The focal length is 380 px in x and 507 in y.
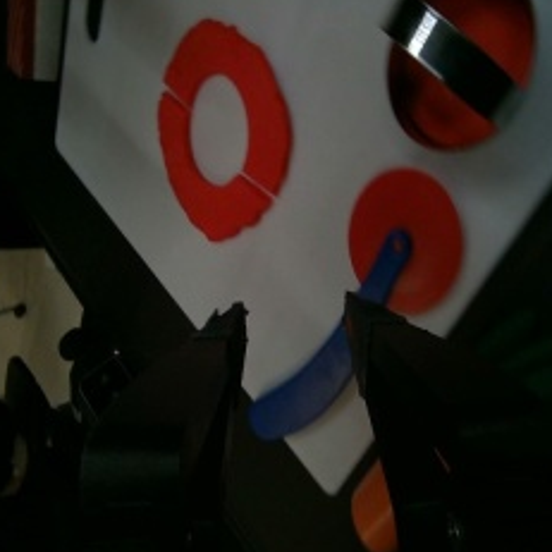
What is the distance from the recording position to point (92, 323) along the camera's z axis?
1.390 ft

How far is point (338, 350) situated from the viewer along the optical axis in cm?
23.6

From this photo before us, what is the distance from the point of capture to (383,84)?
0.201 meters

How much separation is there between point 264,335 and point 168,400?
0.199 meters

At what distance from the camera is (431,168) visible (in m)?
0.194

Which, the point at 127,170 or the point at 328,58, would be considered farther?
the point at 127,170

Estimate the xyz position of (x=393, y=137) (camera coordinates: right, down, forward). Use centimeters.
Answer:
(6.3, -5.6, 20.2)

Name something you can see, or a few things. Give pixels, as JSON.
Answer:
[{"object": "red ring", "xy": [225, 130]}]

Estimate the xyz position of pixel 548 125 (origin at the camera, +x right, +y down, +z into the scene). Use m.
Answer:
(0.120, -0.050, 0.164)

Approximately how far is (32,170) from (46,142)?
0.052 meters

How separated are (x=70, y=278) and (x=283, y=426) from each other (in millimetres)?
309

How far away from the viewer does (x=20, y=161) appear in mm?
469

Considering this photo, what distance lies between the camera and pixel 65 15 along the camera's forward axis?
0.359 meters

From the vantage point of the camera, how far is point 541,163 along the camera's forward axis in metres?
0.167

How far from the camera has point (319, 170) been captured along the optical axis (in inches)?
9.12

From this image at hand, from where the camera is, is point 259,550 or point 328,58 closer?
point 328,58

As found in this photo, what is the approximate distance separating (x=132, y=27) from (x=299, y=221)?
19.5 centimetres

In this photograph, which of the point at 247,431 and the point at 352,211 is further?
the point at 247,431
